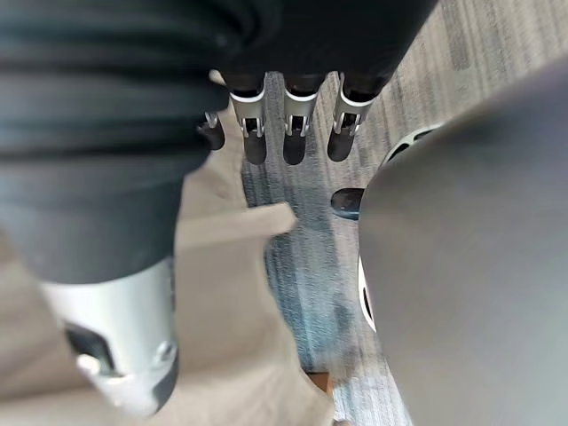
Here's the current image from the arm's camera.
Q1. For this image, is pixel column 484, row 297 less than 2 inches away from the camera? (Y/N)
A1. N.

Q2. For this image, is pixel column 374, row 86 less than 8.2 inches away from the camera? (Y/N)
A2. Y.

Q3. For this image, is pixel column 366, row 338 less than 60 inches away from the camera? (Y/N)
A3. Y.

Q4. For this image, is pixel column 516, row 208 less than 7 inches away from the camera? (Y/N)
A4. Y.

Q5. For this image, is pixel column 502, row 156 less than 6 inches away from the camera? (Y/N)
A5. Y.

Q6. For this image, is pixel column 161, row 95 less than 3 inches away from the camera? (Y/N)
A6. Y.

